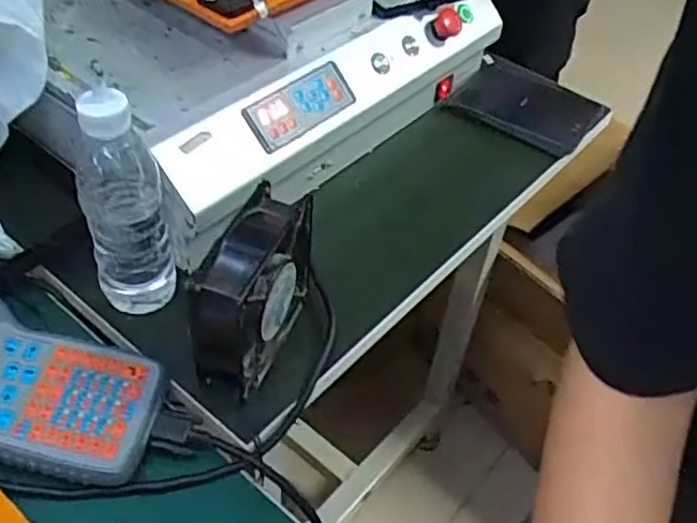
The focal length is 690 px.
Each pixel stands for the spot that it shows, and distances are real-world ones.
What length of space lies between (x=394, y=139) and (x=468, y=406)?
0.843 m

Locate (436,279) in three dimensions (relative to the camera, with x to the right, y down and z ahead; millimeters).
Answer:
(80, 16, 624)

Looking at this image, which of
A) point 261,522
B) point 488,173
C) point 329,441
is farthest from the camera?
point 329,441

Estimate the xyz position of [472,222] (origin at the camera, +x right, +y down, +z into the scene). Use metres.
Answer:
(0.123, -0.039, 0.686)

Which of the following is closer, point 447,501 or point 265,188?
point 265,188

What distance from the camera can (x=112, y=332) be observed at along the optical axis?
1.839ft

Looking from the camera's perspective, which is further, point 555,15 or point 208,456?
point 555,15

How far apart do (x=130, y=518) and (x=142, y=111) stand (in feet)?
0.989

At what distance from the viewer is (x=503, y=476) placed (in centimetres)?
129.5

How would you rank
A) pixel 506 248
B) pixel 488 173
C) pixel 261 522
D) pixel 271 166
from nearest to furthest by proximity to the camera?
pixel 261 522
pixel 271 166
pixel 488 173
pixel 506 248

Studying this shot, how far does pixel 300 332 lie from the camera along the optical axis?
0.577 metres

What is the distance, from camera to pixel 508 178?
73.2cm

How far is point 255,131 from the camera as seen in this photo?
0.581 m

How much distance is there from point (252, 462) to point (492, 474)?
2.992 ft

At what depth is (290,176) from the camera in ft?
2.039

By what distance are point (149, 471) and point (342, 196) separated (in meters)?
0.330

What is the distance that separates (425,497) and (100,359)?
2.954 feet

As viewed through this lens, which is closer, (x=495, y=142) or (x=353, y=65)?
(x=353, y=65)

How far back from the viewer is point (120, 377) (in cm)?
49.6

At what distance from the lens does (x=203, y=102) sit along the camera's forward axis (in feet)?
1.842

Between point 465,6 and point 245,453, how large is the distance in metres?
0.504

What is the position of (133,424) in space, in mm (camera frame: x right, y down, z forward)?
(-148, 112, 476)

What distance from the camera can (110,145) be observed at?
455 mm
